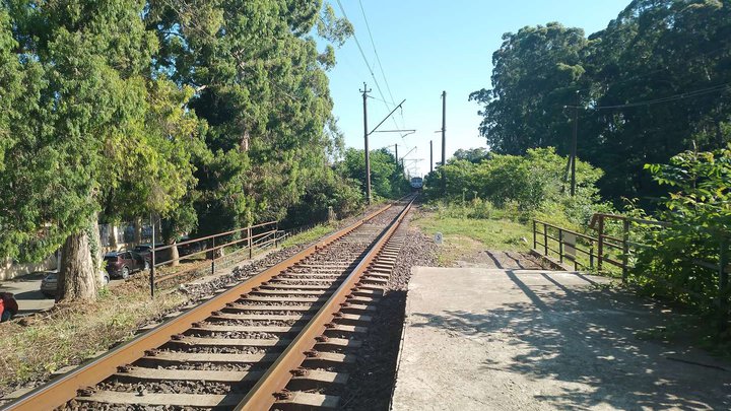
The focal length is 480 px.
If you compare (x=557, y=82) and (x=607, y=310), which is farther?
(x=557, y=82)

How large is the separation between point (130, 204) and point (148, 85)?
3792 millimetres

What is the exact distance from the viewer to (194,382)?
4559 millimetres

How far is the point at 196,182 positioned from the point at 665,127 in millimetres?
40489

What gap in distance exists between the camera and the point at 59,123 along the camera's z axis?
920cm

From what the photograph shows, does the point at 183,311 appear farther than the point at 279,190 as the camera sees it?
No

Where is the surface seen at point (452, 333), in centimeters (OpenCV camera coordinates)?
(96, 142, 532)

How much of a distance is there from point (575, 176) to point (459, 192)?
1278 cm

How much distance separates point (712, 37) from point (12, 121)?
4897 centimetres

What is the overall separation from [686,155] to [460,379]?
5.08 meters

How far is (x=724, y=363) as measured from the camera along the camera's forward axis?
4.30 metres

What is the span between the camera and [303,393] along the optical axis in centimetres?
429

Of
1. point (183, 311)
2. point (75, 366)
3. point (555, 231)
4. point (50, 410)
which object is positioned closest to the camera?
point (50, 410)

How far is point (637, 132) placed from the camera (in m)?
44.7

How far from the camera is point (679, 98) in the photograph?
4128 centimetres

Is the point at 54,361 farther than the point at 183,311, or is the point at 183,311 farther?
the point at 183,311

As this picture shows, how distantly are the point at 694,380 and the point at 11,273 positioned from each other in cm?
3241

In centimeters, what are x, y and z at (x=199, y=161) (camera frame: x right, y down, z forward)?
(-748, -197, 2156)

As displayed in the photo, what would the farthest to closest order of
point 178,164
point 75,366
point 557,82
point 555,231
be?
point 557,82
point 555,231
point 178,164
point 75,366

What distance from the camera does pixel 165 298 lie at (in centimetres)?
884

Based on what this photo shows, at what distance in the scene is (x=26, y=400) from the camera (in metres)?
3.77

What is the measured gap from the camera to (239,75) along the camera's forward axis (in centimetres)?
2397

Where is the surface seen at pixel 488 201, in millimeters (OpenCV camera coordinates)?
(9098, -300, 35312)
